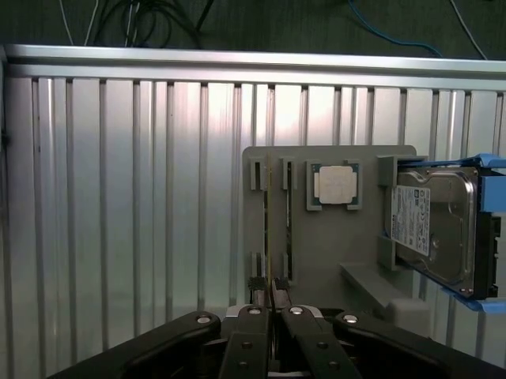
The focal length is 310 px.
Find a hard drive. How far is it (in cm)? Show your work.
Pixel: (443, 236)
Edges: (445, 167), (445, 286)
Size in pixels = 286 − 167 = 119 px
Physical size ≈ 9.9 cm
Distance from the camera = focal length × physical size / size in pixels = 310 × 9.9 / 119 = 25.8 cm
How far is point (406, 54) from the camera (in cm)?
121.5
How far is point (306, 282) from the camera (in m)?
0.374
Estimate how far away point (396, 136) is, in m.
0.373
